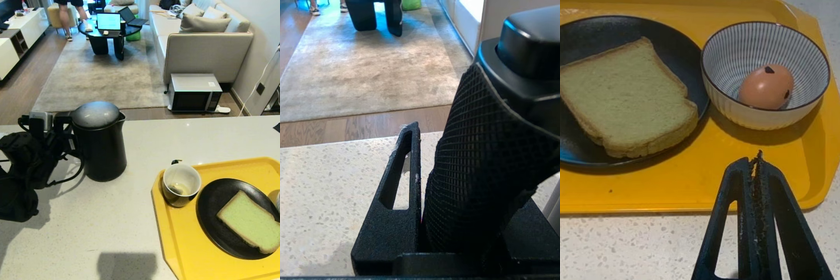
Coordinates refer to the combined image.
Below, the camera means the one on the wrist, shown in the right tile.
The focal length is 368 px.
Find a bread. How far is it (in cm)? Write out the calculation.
Location: (623, 97)
Opposite edges: (581, 126), (673, 73)
Apparent size = √((673 − 581)² + (126 − 73)²) = 106 px
Physical size ≈ 10.2 cm
Depth = focal length × physical size ÷ apparent size = 368 × 10.2 ÷ 106 = 35.4 cm
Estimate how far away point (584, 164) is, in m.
0.316
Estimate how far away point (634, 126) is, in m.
0.323
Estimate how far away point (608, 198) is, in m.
0.324
